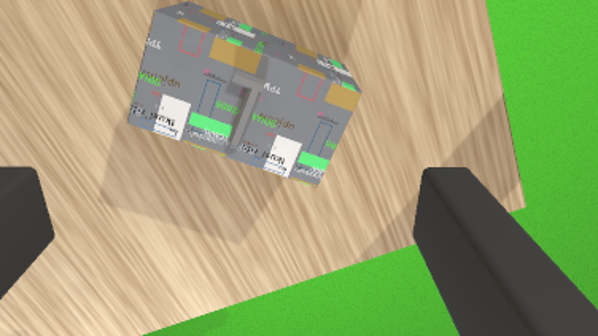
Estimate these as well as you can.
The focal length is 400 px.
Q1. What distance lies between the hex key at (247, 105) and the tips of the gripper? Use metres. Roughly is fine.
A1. 0.11 metres.

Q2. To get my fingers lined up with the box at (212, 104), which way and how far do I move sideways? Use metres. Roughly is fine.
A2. Left by 0.03 metres.

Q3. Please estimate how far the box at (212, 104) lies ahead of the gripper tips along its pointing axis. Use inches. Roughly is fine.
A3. 5 inches.

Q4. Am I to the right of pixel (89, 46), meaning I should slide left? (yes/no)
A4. Yes.

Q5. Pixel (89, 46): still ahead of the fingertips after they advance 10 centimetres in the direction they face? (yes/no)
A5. Yes.

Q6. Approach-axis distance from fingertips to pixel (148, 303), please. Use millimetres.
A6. 197 millimetres.

